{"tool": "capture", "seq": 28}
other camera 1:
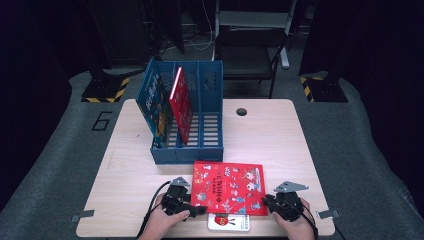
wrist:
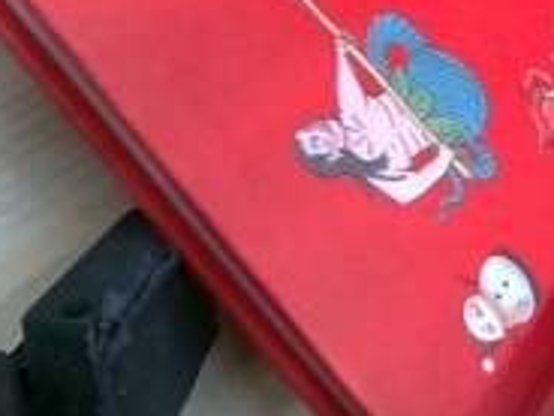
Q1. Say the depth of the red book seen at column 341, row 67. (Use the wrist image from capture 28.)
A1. 8.7 cm

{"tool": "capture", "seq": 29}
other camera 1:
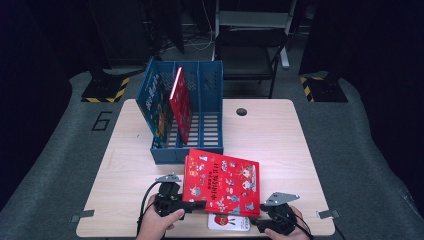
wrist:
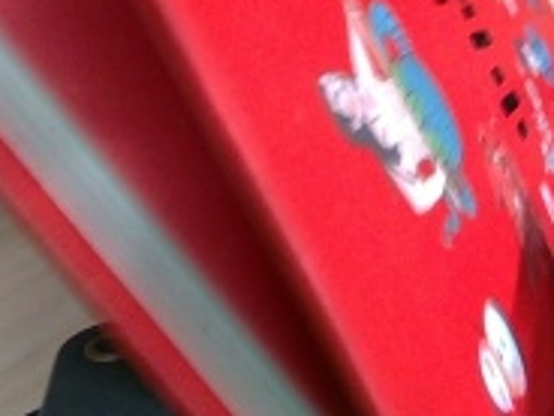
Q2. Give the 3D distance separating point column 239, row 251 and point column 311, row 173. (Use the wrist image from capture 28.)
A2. 1.4 cm

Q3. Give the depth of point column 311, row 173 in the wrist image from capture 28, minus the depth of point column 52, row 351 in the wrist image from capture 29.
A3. -8.0 cm

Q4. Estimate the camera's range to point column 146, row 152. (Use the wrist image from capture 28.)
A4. 7.5 cm

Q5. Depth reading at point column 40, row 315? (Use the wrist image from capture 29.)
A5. 16.2 cm

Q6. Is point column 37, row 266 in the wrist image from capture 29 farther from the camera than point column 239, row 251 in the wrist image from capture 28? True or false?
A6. true

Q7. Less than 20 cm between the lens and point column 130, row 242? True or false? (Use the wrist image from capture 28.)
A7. true

